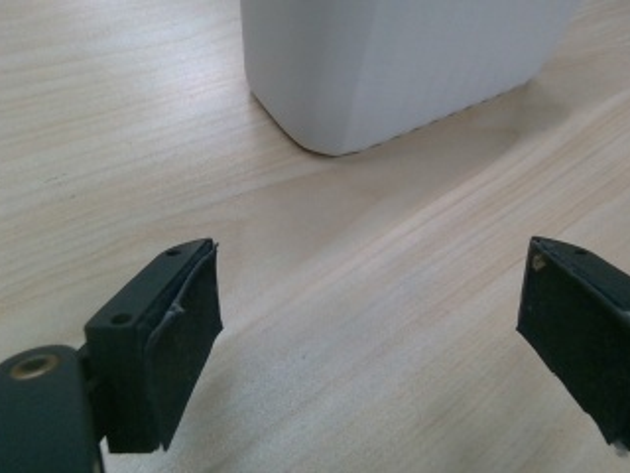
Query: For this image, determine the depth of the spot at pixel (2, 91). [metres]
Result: ~0.171 m
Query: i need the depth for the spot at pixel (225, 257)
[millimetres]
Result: ~141 mm
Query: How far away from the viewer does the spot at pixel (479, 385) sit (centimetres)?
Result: ~12.7 cm
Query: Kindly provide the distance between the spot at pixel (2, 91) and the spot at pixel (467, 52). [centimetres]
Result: ~18.0 cm
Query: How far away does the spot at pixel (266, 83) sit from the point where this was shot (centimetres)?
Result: ~16.5 cm
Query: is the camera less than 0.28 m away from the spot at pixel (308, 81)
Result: yes
